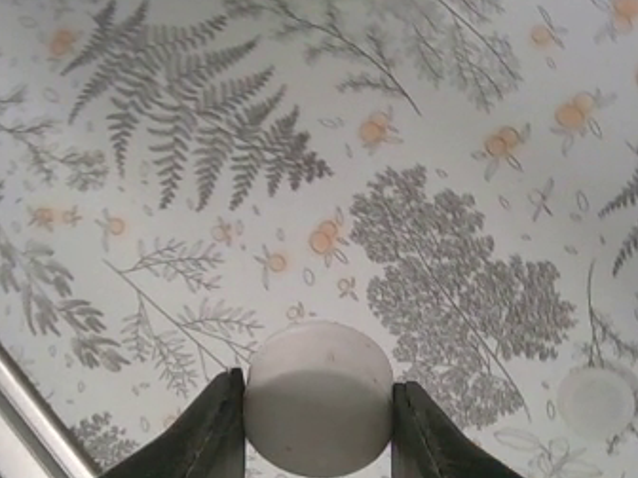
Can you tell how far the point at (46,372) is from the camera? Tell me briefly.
About 38.8 cm from the camera.
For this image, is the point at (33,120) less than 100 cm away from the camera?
Yep.
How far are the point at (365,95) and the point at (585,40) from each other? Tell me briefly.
Estimated: 10.8 cm.
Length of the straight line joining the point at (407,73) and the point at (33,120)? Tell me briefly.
~20.3 cm
